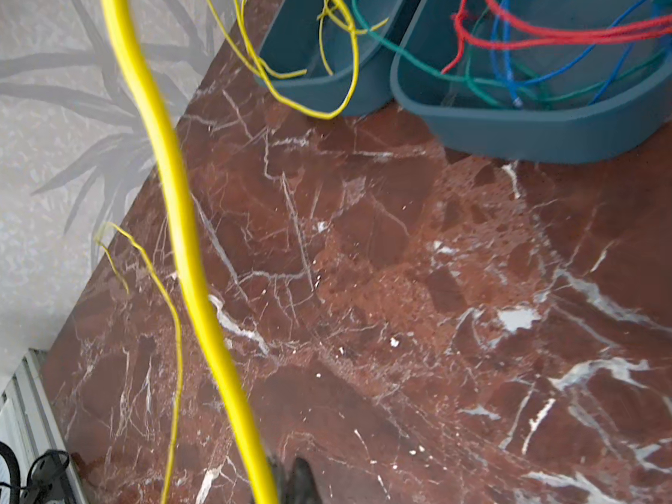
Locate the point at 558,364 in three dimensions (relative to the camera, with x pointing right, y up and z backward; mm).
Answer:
(120, -58, -245)

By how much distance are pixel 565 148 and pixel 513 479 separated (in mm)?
175

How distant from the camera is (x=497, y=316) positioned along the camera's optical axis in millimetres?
269

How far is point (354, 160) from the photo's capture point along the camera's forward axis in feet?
1.256

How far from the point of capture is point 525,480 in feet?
0.761

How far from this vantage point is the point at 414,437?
266 millimetres

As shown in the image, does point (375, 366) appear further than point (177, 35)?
No

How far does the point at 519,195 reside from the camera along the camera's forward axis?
0.293 meters

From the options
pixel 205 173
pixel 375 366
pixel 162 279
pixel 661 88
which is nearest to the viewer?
pixel 661 88

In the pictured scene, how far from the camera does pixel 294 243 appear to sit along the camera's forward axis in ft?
1.252

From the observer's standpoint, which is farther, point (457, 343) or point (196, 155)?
point (196, 155)

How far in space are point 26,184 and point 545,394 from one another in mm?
661

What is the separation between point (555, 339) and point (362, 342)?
0.121 metres

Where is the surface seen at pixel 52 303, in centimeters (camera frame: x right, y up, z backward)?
(-46.5, -7.9, -60.7)

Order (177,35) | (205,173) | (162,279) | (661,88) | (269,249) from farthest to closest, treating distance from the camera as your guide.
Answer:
(177,35) → (205,173) → (162,279) → (269,249) → (661,88)

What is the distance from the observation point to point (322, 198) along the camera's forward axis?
386mm

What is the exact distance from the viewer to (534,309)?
0.858 feet

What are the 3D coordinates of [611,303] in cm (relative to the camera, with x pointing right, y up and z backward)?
(14.6, -2.6, -24.4)

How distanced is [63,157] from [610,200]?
0.656 m

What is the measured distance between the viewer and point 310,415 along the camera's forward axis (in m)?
0.307

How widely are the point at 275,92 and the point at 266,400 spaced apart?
270 mm

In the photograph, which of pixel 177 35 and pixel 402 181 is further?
pixel 177 35

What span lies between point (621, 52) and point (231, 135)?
0.393m
